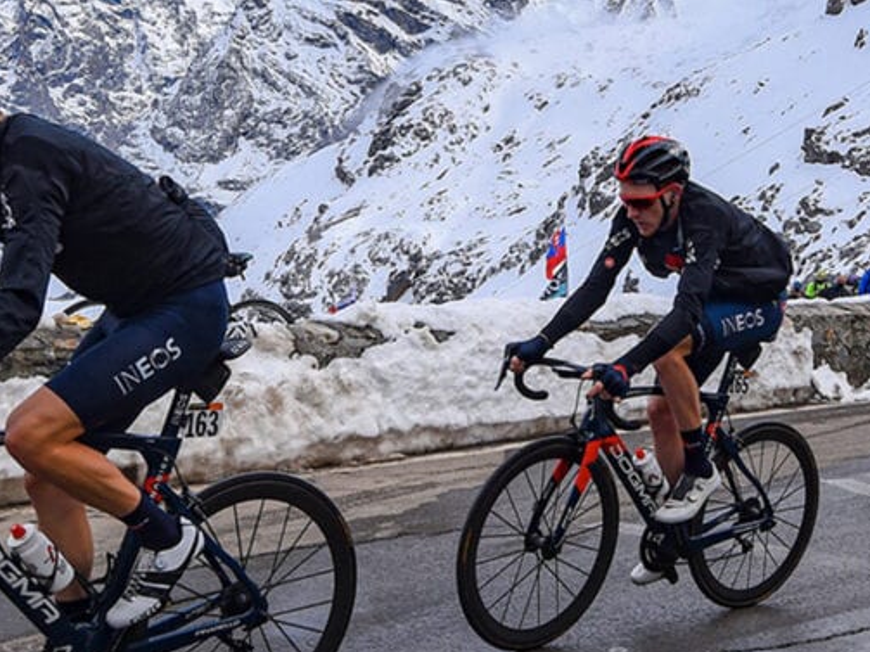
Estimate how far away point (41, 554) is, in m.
3.717
